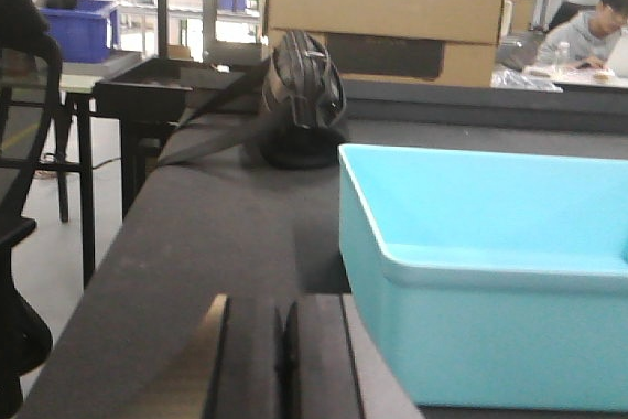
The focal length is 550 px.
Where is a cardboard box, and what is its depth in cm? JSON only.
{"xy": [394, 23], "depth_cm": 108.7}
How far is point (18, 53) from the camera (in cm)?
98.9
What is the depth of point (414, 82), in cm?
111.9
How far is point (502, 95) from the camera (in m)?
1.110
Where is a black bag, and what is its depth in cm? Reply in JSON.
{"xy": [298, 130], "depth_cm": 73.2}
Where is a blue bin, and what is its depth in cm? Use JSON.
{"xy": [483, 332], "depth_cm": 31.2}
